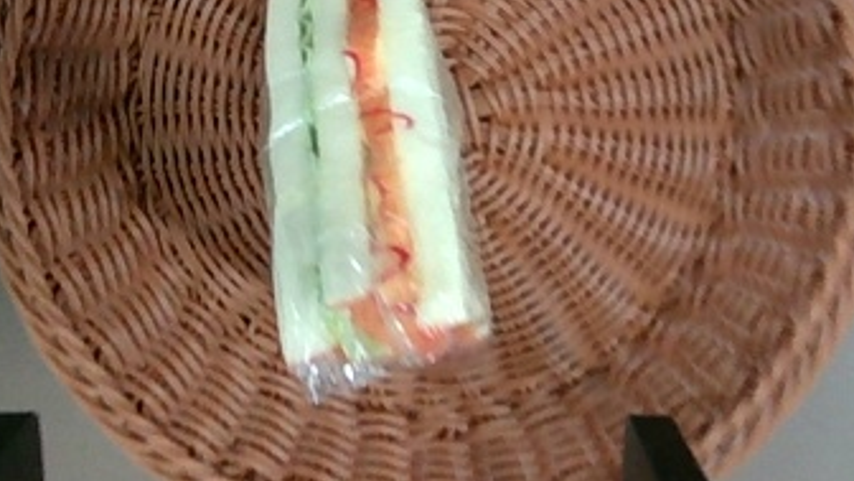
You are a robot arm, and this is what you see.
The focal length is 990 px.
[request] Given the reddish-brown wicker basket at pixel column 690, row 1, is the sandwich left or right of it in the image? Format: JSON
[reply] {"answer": "left"}
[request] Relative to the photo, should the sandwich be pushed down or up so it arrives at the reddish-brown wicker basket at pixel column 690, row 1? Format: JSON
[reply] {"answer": "up"}
